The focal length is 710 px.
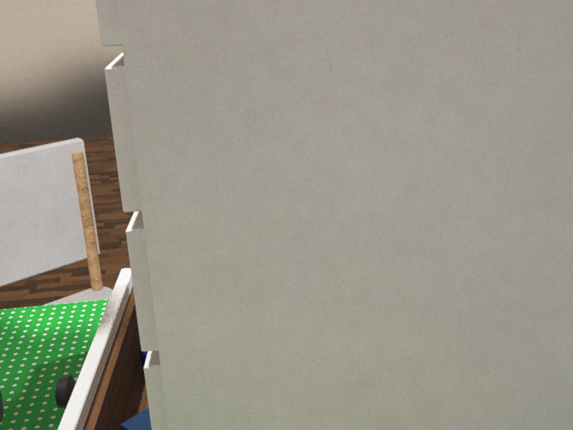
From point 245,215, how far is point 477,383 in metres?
0.170

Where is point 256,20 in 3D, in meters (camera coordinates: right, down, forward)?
(-0.014, -0.089, 0.327)

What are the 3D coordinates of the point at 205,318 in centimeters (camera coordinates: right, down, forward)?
(-4.3, 5.6, 38.4)

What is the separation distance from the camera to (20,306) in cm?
270.4

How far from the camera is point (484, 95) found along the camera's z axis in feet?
1.128

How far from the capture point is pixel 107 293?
1.786 meters

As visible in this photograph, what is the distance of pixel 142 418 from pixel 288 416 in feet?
0.607

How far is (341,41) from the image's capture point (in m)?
0.332

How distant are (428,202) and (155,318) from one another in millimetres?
157

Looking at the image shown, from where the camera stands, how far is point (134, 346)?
666 mm

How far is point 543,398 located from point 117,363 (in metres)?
0.343

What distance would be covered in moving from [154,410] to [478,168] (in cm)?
23.0

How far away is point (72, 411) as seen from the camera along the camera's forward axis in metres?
0.506

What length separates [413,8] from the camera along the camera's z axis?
0.327 meters

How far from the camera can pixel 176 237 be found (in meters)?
0.365

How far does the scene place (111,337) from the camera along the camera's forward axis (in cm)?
61.0

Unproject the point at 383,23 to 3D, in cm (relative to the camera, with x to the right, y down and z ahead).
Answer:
(4.5, -8.9, 32.9)
